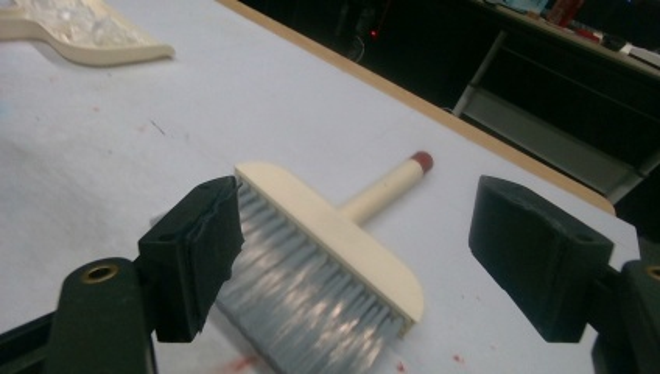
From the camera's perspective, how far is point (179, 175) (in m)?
0.256

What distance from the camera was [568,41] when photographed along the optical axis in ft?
3.021

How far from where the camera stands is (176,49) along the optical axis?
1.324ft

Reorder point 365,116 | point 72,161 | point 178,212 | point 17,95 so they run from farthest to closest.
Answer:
point 365,116, point 17,95, point 72,161, point 178,212

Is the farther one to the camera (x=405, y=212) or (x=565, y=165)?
(x=565, y=165)

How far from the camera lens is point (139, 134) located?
275 mm

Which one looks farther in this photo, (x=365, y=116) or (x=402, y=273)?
(x=365, y=116)

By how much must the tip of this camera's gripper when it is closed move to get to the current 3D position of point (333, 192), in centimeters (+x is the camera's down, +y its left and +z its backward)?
(-0.2, 0.5, -17.8)

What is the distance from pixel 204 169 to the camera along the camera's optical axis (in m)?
0.268

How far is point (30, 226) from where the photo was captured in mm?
194

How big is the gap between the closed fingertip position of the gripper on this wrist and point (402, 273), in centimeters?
11.6

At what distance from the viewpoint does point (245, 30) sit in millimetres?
509

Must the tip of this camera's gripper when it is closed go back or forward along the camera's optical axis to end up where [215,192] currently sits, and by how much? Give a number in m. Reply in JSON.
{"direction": "back", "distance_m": 0.025}

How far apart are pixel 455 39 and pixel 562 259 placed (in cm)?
175.4

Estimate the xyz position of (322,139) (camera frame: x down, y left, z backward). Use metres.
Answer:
(-0.048, 0.007, -0.345)

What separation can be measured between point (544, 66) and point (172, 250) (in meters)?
1.663

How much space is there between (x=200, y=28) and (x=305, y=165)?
30.1 centimetres

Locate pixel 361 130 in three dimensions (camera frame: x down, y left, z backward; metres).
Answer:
(-0.063, -0.036, -0.379)

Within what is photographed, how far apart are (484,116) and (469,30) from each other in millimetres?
392

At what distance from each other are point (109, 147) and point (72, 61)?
139 mm

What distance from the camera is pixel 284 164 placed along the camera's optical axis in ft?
0.979

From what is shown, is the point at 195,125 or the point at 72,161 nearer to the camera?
the point at 72,161

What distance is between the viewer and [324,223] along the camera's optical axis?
0.226 metres

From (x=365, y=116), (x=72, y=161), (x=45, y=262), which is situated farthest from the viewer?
(x=365, y=116)

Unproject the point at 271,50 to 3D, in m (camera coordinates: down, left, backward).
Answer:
(-0.192, 0.082, -0.478)

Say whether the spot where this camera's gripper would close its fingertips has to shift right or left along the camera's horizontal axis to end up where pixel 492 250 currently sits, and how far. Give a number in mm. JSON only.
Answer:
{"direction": "right", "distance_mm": 34}

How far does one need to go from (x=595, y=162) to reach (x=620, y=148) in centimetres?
9.7
